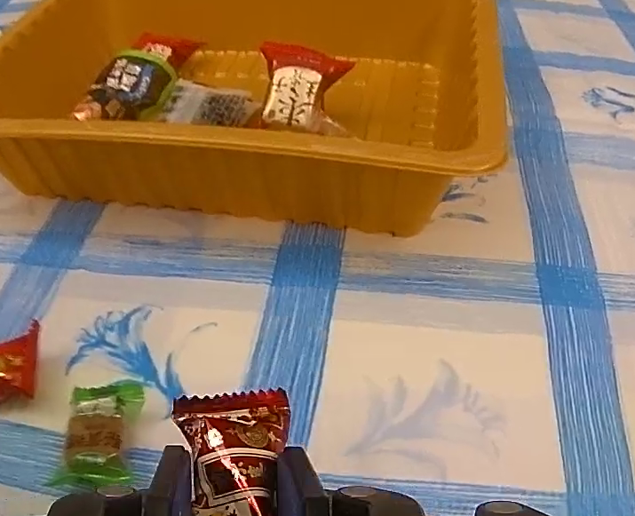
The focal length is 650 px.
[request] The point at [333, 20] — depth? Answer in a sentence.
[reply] The camera is separated from the point at [333, 20] by 408 millimetres.
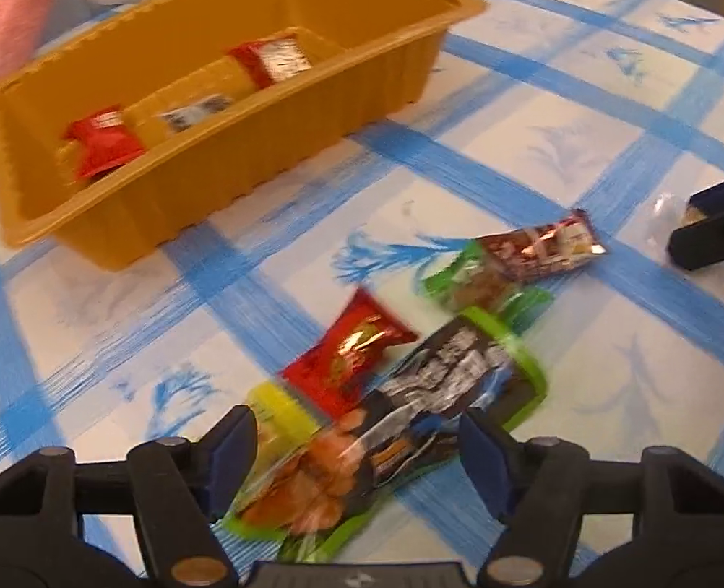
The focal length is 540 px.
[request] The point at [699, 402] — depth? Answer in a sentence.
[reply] The camera is separated from the point at [699, 402] by 171 millimetres.
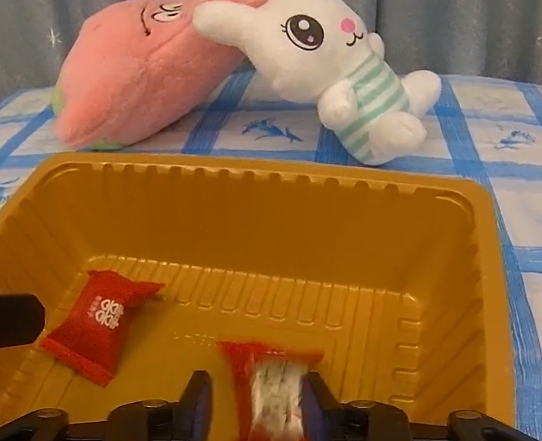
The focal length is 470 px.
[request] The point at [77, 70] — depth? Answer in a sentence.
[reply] The camera is separated from the point at [77, 70] by 377 millimetres.
